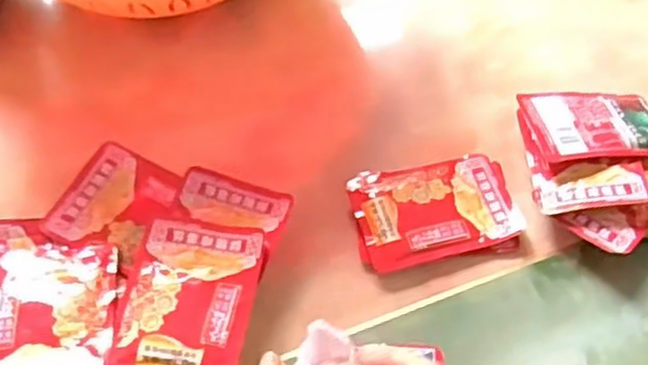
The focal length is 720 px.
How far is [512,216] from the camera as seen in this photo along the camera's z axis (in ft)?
1.477

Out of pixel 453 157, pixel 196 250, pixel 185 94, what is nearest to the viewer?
pixel 196 250

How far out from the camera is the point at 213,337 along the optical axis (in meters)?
0.393

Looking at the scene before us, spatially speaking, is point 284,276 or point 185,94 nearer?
point 284,276

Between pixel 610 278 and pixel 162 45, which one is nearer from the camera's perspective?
pixel 610 278

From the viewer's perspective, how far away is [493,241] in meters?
0.444

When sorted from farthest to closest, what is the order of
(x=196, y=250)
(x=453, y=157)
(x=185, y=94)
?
(x=185, y=94) > (x=453, y=157) > (x=196, y=250)

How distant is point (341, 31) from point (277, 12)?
0.052 m

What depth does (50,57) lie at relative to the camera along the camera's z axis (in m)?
0.577

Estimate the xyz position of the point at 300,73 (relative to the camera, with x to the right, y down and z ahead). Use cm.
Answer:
(-1.5, -7.8, 54.3)

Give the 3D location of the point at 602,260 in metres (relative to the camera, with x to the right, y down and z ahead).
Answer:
(0.175, 0.048, 0.435)

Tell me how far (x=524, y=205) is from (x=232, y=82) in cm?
23.0

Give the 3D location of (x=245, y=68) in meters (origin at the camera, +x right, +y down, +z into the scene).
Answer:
(-0.055, -0.082, 0.551)

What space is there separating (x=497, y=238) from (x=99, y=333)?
238 mm

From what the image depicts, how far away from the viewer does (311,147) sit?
0.505 m

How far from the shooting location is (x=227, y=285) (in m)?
0.414

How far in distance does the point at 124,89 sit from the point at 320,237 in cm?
19.5

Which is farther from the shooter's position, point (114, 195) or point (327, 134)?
point (327, 134)

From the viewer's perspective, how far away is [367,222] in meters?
0.453

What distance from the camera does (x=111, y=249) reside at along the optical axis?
0.438m

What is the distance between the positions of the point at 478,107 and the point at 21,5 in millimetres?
362

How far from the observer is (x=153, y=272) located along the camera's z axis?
16.51 inches

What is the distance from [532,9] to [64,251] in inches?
15.13
